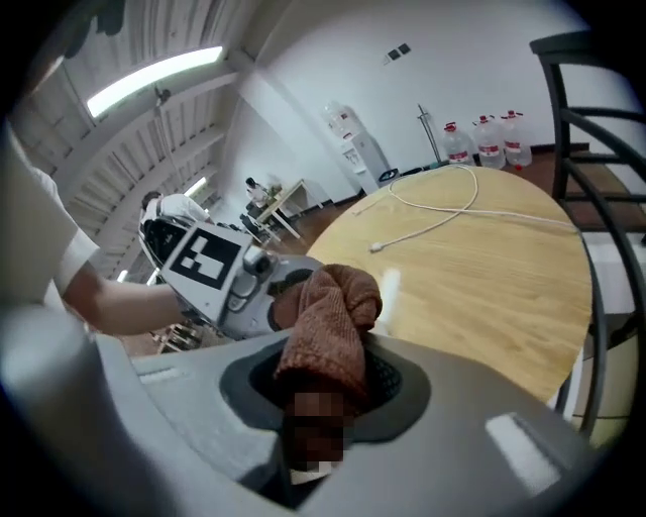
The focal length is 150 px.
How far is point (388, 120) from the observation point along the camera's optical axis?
4.224 feet

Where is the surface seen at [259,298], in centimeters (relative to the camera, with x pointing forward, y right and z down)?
(14.7, -6.8, 4.4)

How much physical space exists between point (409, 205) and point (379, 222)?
0.270 ft

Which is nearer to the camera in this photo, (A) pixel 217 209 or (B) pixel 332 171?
(B) pixel 332 171

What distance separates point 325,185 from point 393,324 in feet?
7.952

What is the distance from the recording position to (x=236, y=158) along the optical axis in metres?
2.779

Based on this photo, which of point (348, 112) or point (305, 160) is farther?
point (305, 160)

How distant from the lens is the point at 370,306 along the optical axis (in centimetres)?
9.4

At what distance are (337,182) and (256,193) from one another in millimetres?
2043

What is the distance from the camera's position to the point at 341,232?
43.5 cm

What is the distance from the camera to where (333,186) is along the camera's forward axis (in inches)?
88.13

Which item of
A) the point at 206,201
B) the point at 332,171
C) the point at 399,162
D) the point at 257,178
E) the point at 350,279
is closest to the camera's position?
the point at 350,279

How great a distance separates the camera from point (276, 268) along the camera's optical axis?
0.566 ft

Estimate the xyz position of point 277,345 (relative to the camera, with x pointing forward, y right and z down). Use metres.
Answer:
(0.076, -0.027, 0.050)

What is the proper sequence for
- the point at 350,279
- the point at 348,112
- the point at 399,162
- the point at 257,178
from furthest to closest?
the point at 257,178, the point at 399,162, the point at 348,112, the point at 350,279

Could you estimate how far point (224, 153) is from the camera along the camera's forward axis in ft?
9.206

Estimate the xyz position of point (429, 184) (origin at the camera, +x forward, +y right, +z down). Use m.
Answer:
(0.324, 0.259, -0.179)

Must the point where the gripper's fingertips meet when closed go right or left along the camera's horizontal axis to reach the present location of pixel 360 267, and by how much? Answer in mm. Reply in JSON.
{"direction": "right", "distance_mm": 74}

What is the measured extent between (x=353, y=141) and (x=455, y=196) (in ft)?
5.491

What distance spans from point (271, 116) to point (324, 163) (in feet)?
3.309

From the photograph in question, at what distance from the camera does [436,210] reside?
260mm

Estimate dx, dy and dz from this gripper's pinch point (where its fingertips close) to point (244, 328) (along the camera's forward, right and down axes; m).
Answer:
(0.021, -0.070, 0.017)

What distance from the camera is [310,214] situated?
3.174 m

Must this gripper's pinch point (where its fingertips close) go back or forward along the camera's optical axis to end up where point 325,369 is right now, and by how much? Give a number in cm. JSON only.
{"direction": "back", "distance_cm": 4.4}

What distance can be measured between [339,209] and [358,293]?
94.80 inches

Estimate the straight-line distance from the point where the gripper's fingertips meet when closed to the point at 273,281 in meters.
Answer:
0.081
